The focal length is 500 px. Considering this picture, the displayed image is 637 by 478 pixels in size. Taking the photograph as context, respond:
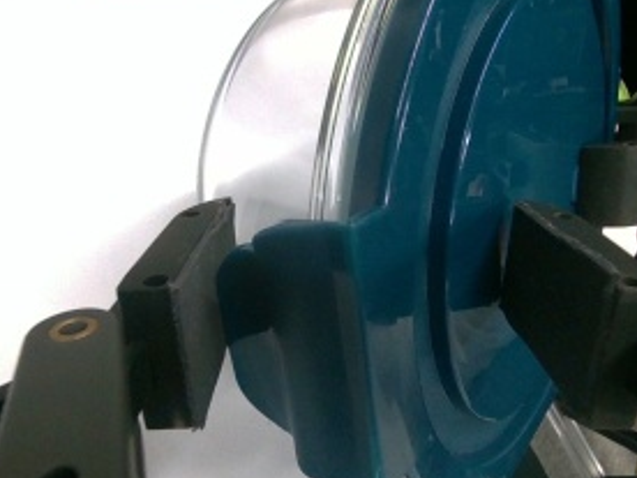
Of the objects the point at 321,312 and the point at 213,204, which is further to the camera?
the point at 213,204

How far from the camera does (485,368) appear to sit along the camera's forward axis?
0.420 ft

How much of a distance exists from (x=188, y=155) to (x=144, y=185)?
0.02m

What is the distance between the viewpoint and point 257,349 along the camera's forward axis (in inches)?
4.17

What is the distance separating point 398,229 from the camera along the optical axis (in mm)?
87

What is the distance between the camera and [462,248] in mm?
102

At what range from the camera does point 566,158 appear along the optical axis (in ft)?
0.48

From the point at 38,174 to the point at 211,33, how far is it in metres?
0.10

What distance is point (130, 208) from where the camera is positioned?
0.547 ft

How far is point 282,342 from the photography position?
9.2cm

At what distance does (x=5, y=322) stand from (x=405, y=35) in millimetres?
123

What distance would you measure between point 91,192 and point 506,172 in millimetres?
124

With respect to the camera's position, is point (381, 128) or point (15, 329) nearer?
point (381, 128)

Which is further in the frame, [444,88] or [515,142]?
[515,142]

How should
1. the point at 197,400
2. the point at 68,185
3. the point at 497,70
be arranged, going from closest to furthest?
the point at 197,400 → the point at 497,70 → the point at 68,185

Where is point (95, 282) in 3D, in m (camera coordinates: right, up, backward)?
(-0.066, -0.013, -0.152)

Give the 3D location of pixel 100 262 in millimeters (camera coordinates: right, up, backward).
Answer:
(-66, -7, -155)

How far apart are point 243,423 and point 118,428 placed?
0.11 m

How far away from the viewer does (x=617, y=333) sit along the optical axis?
7.4cm

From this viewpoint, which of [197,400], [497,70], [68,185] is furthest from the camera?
[68,185]

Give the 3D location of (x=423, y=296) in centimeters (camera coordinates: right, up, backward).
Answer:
(2.1, -1.1, -9.7)

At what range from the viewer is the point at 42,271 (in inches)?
5.69
